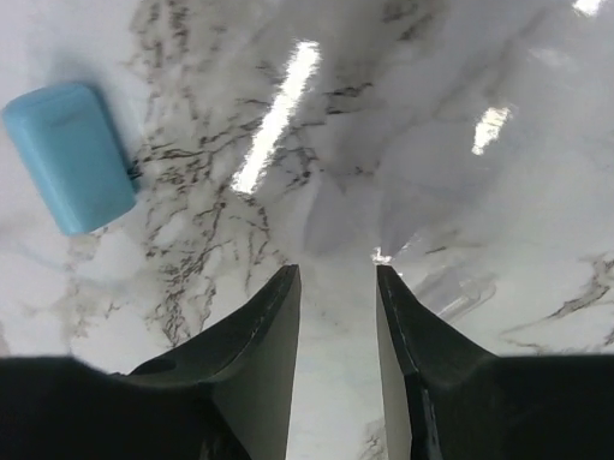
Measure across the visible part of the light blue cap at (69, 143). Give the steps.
Real span ≈ 4.1 cm
Edges: (42, 88), (109, 222)
Span in the image = √((109 - 42)² + (222 - 88)²) = 150 px
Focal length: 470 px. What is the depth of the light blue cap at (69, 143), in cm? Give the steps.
Depth = focal length × real span / span in the image = 470 × 4.1 / 150 = 12.8 cm
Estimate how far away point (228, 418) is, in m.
0.064
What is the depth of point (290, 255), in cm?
16.1
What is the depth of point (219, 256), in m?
0.165
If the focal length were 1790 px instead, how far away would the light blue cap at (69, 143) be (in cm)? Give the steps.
Depth = focal length × real span / span in the image = 1790 × 4.1 / 150 = 48.9 cm
